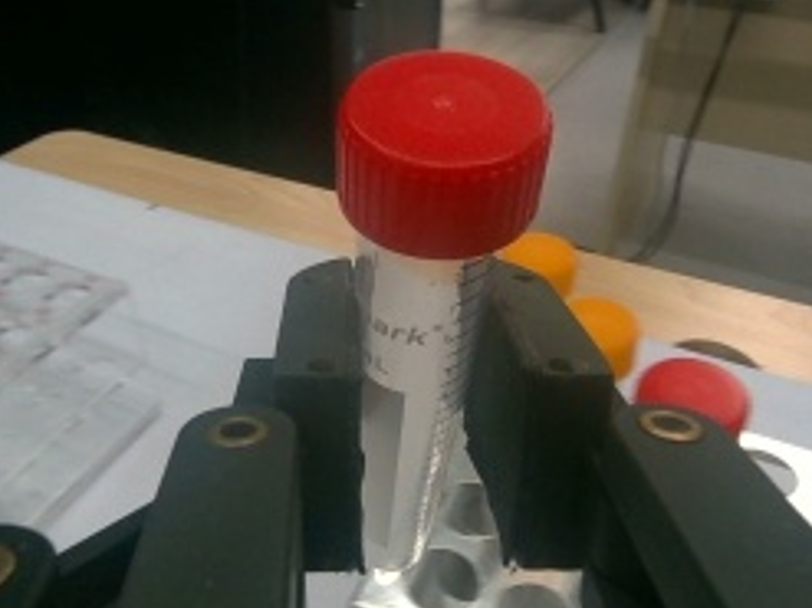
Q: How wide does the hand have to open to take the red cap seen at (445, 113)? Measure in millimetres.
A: Approximately 20 millimetres.
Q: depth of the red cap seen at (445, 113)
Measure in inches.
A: Around 2.7 inches.
